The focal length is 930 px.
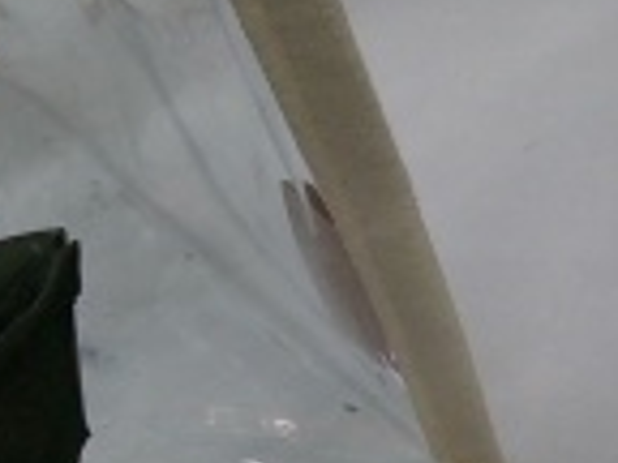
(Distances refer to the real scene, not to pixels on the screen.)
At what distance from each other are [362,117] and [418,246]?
0.02 metres

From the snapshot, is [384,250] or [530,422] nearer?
[384,250]

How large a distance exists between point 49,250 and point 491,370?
0.10 m

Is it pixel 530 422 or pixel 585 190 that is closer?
pixel 530 422

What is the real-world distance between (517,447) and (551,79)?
115mm

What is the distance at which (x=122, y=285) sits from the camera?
22.0cm

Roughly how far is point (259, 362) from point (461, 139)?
8.0 cm

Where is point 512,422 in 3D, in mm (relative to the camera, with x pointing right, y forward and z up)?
(37, 165, -35)

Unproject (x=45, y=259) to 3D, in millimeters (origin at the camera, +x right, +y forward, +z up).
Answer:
(-27, 97, -3)

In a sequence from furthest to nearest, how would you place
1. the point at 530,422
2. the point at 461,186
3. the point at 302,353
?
the point at 461,186 → the point at 302,353 → the point at 530,422

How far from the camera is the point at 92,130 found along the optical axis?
0.28 m

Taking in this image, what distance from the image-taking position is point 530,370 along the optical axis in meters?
0.17

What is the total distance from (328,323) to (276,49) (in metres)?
0.10

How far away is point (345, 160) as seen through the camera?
0.11 meters

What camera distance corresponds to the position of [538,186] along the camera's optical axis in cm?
21.1

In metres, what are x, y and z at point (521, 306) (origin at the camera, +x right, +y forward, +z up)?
(0.043, 0.185, -0.015)

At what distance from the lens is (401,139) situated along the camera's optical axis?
0.24 meters

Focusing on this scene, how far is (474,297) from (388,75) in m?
0.09

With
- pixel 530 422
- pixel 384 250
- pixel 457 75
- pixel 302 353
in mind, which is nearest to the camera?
pixel 384 250

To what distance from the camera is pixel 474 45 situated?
263 millimetres

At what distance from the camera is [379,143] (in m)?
0.11

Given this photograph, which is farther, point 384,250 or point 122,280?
point 122,280

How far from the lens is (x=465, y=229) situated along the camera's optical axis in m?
0.21
